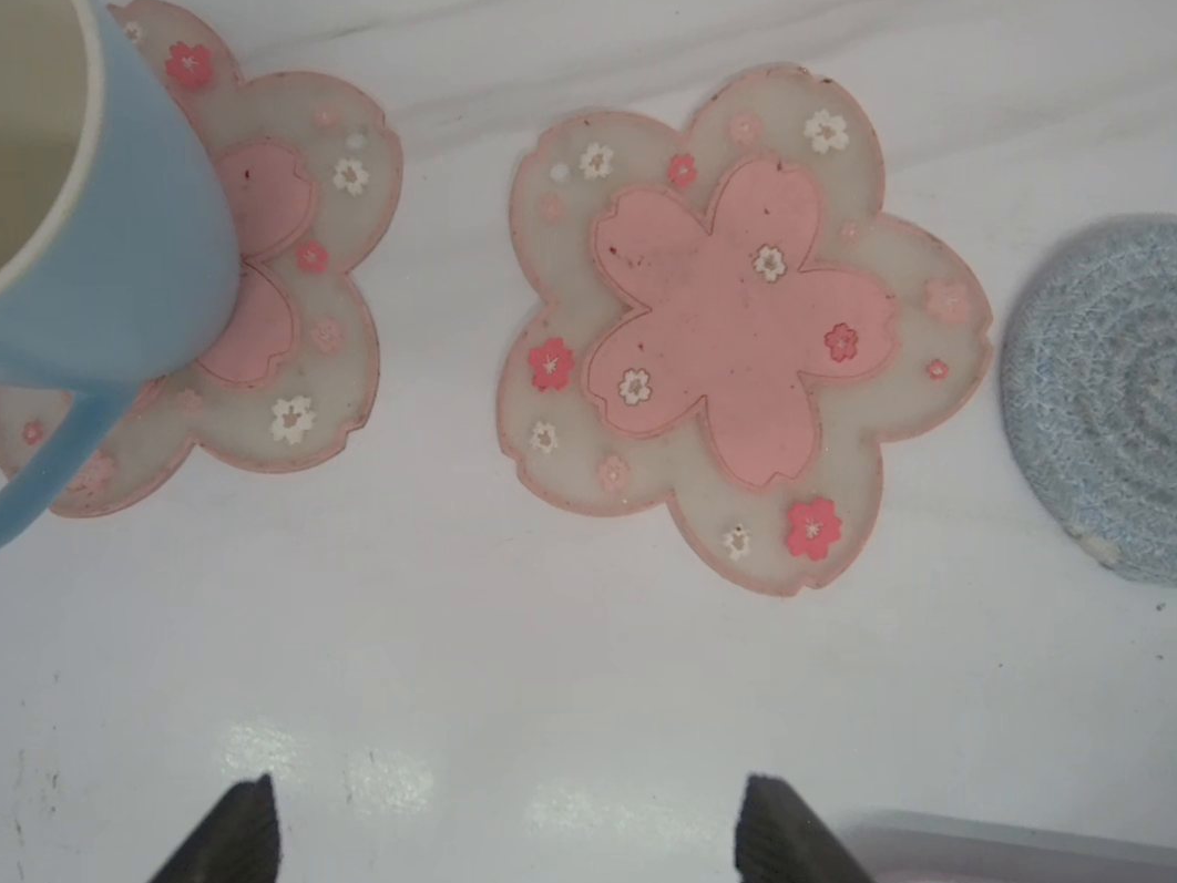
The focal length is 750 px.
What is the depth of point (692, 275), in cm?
23.5
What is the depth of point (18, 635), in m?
0.223
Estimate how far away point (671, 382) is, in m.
0.231
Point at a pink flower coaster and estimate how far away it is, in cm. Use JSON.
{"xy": [761, 326], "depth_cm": 23.3}
